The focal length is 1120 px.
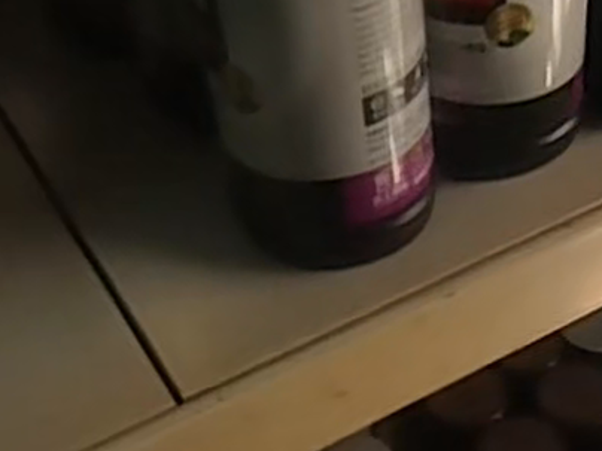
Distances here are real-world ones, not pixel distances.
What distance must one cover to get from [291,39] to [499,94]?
111 mm

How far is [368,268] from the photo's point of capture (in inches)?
17.48

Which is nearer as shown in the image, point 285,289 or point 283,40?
point 283,40

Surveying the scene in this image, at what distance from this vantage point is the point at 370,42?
0.381 m

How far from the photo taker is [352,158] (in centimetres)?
40.3

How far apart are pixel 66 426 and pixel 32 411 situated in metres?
0.014

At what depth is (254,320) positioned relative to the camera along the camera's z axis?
422 mm

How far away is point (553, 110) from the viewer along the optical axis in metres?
0.465

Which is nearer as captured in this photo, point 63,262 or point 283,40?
point 283,40

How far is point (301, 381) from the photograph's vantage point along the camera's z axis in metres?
0.412

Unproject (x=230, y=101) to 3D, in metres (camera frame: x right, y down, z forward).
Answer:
(-0.025, -0.044, 0.405)

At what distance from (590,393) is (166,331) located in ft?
1.526

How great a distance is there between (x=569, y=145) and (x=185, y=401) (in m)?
0.201

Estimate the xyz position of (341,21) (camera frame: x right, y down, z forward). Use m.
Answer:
(0.014, -0.067, 0.370)

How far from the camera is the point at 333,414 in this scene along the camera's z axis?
42.3cm

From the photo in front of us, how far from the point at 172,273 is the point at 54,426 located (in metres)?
0.080

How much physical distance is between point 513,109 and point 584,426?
0.410 m

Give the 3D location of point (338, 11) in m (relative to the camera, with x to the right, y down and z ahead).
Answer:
(0.013, -0.070, 0.367)

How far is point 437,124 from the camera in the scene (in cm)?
45.2

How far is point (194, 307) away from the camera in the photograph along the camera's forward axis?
0.429 meters

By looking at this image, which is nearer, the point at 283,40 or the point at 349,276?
the point at 283,40
